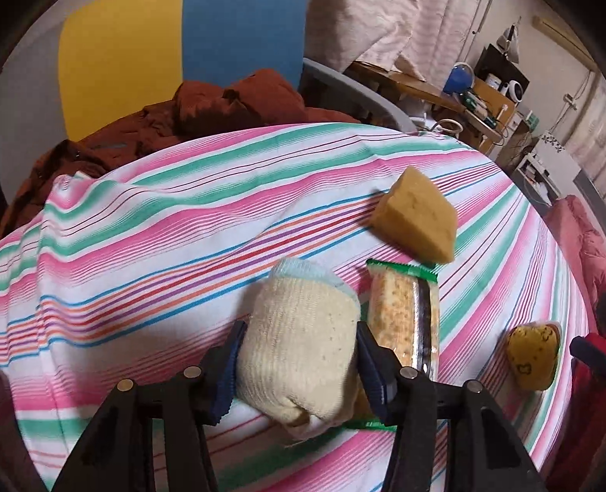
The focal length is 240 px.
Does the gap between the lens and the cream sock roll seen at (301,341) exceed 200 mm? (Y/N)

N

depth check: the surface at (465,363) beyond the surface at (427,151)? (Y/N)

N

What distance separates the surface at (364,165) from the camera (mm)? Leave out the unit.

226

